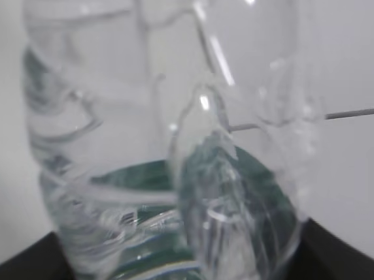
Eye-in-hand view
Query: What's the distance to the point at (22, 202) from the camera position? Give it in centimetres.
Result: 24.0
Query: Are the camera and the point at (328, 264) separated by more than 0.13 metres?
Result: No.
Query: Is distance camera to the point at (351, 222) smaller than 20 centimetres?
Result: No.
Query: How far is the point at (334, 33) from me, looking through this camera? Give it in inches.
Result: 11.6
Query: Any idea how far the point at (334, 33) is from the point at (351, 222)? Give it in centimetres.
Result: 17.2
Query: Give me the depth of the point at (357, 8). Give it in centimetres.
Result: 28.5
